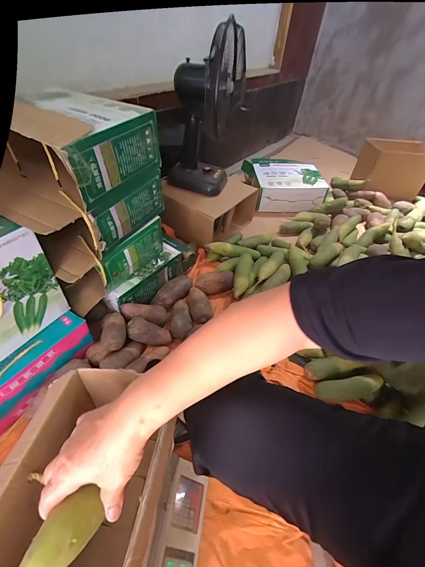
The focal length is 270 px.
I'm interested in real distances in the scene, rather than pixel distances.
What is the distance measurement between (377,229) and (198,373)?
4.238 feet

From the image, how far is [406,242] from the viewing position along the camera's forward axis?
1.153 meters

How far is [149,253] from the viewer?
0.864 m

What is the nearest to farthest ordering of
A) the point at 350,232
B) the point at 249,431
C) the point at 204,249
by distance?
the point at 249,431 → the point at 204,249 → the point at 350,232

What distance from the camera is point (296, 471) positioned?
25.9cm

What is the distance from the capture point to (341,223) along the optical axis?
4.117 feet

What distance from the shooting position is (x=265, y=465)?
0.259 metres

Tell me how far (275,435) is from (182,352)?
0.419 feet

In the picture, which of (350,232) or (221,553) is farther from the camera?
(350,232)

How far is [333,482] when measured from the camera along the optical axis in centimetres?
26.1

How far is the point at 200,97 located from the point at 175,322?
78.1cm

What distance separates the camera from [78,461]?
23.9 centimetres

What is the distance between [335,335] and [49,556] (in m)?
0.300

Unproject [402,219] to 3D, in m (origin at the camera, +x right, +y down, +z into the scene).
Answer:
(0.954, -0.322, 1.333)

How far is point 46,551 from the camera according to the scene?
22.0 centimetres

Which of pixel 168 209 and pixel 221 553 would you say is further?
pixel 168 209

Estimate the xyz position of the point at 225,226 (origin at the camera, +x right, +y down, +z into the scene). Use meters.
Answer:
(0.059, -0.260, 1.214)

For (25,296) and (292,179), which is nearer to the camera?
(25,296)

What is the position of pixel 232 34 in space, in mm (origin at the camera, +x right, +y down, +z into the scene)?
(69, -860, 920)

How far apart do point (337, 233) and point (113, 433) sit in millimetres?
1248

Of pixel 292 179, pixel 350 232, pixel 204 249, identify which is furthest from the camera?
pixel 292 179

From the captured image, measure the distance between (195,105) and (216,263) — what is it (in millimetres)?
599

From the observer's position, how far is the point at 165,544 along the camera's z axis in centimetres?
46.0
